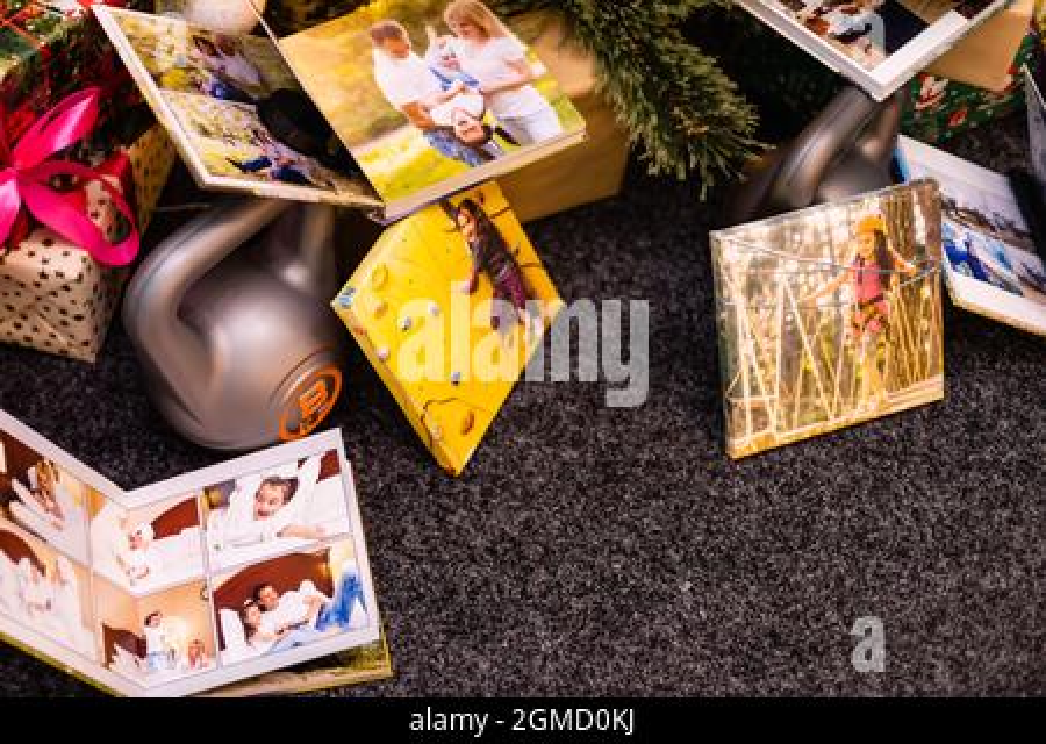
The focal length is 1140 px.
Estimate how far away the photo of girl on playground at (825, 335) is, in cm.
85.1
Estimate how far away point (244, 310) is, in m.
0.770
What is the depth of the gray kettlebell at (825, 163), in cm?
87.8
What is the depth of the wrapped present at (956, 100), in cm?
101.6
